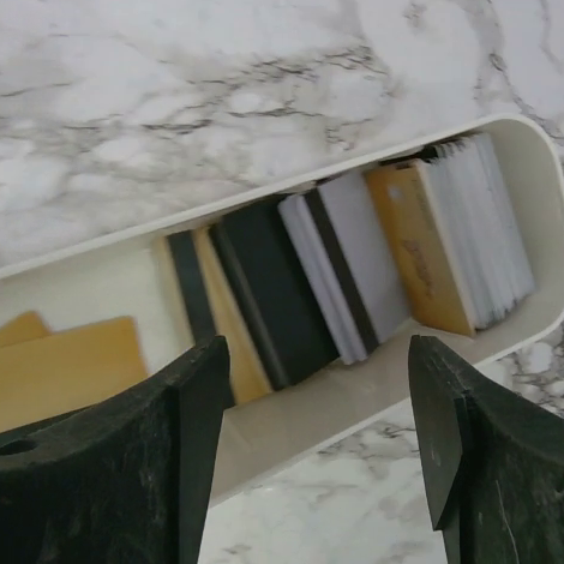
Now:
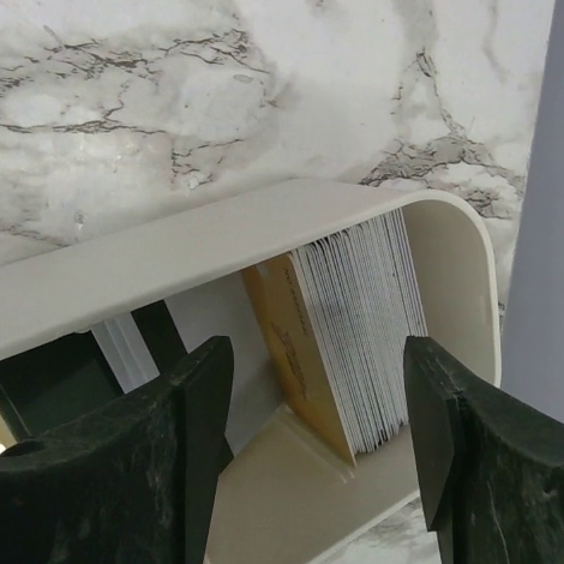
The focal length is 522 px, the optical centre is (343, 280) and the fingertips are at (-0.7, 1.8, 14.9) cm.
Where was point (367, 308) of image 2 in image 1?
[472, 215]
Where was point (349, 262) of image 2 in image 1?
[455, 177]
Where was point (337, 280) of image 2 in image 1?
[450, 190]
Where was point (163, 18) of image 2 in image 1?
[318, 42]
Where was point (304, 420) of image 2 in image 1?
[429, 323]
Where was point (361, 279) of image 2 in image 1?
[465, 190]
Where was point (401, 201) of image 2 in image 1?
[491, 119]
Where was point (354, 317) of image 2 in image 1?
[464, 220]
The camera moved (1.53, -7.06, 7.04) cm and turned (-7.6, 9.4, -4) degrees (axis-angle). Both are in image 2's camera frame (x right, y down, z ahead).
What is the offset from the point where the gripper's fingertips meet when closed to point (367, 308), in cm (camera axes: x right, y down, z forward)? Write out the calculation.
Match in image 1: (472, 215)
Lens distortion: small
Corrected for the turn = (472, 215) rotated by (7.6, -9.4, 4) degrees = (392, 152)
Parallax in y = 152 − 308 = -156 px
Pixels from centre = 152 − 280 = -128 px
Depth = (focal length × move down − pixels from centre × move ahead) / parallax = (522 × (-7.06) − (-128) × 7.04) / (-156) = (-3685.32 − (-901.12)) / (-156) = -2784.2 / (-156) = 17.8 cm
Right of the camera = (x − centre x) × depth / focal length = (367 − 343) × 17.8 / 522 = 0.8 cm
Down from the camera = (y − centre y) × depth / focal length = (308 − 280) × 17.8 / 522 = 1.0 cm
Offset = (right, down, depth) − fingertips = (0.8, 1.0, 17.8) − (-0.7, 1.8, 14.9) = (1.5, -0.8, 2.9) cm
Would closing now pinch that exact spot? no
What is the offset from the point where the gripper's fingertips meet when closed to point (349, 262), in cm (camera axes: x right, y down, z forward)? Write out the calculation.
Match in image 1: (455, 177)
Lens distortion: small
Corrected for the turn = (455, 177) rotated by (7.6, -9.4, 4) degrees = (379, 111)
Parallax in y = 111 − 262 = -151 px
Pixels from centre = 111 − 280 = -169 px
Depth = (focal length × move down − pixels from centre × move ahead) / parallax = (522 × (-7.06) − (-169) × 7.04) / (-151) = (-3685.32 − (-1189.76)) / (-151) = -2495.56 / (-151) = 16.5 cm
Right of the camera = (x − centre x) × depth / focal length = (349 − 343) × 16.5 / 522 = 0.2 cm
Down from the camera = (y − centre y) × depth / focal length = (262 − 280) × 16.5 / 522 = -0.6 cm
Offset = (right, down, depth) − fingertips = (0.2, -0.6, 16.5) − (-0.7, 1.8, 14.9) = (0.9, -2.4, 1.6) cm
Would closing now pinch that exact spot? no
